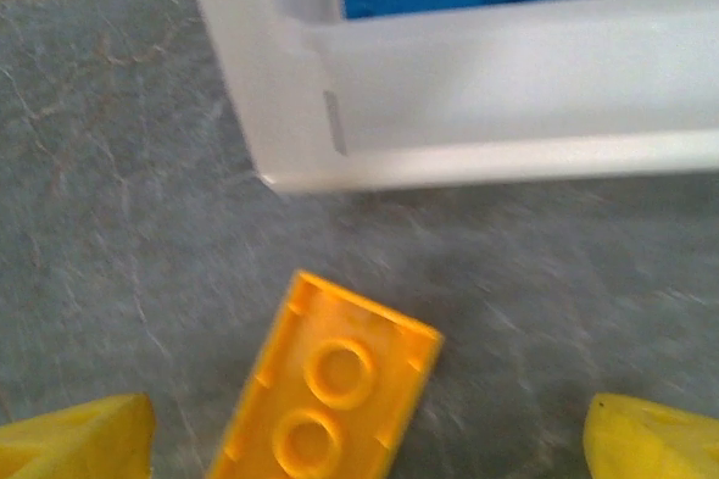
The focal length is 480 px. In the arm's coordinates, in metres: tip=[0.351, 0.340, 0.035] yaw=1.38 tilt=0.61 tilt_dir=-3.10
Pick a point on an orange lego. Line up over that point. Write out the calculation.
Orange lego: pixel (315, 424)
Spot straight below the gripper: (372, 416)
Offset right in the picture ≈ -0.012 m
Offset up in the picture ≈ -0.001 m
Picture right, in the arm's axes = (cos(yaw), sin(yaw)) = (cos(1.38), sin(1.38)) = (0.190, 0.982)
Picture up, in the arm's axes = (-sin(yaw), cos(yaw)) = (-0.982, 0.190)
Move = offset right · picture right + offset up · picture up = -0.012 · (0.190, 0.982) + (-0.001) · (-0.982, 0.190) = (-0.001, -0.012) m
Target = tip + move = (0.351, 0.340) + (-0.001, -0.012) = (0.350, 0.328) m
Distance to move = √((-0.001)² + (-0.012)²) = 0.012 m
Already lined up (within 0.02 m)? 0.012 < 0.02, so yes
